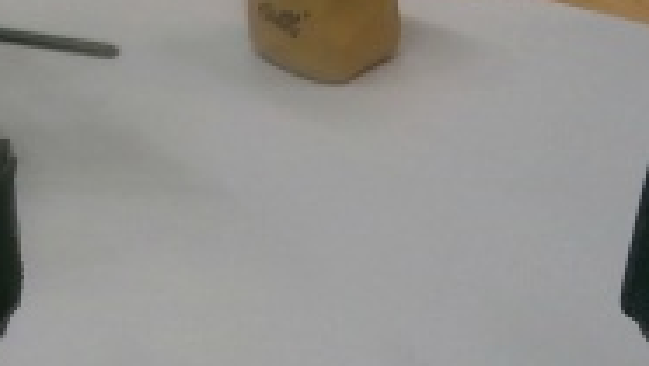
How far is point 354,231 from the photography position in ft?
0.99

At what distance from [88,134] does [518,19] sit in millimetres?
260

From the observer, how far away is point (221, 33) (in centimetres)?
45.7

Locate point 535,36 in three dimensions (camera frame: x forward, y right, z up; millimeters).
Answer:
(438, 118, 83)

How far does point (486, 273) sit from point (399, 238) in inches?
1.41

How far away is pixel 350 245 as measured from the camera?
0.29 metres

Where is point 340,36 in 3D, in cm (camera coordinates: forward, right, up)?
(38.3, 0.7, 7.4)

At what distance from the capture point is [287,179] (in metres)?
0.33

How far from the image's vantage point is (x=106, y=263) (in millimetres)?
288

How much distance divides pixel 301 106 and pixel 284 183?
0.07 metres

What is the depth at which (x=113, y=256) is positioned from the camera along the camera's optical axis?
0.957ft

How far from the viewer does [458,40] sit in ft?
1.44

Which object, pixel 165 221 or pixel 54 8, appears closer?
pixel 165 221

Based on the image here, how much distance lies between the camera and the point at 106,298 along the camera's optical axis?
0.27m

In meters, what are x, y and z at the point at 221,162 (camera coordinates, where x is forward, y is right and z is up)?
(0.344, -0.047, 0.010)

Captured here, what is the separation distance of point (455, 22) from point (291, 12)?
11.9cm

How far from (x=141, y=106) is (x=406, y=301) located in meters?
0.19

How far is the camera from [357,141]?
35.4 centimetres

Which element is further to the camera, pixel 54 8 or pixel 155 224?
pixel 54 8

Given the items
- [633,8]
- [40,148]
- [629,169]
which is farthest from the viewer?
[633,8]

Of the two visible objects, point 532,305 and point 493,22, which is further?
point 493,22

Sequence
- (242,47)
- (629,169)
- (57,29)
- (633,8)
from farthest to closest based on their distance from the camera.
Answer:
1. (633,8)
2. (57,29)
3. (242,47)
4. (629,169)

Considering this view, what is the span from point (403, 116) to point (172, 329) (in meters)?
0.17
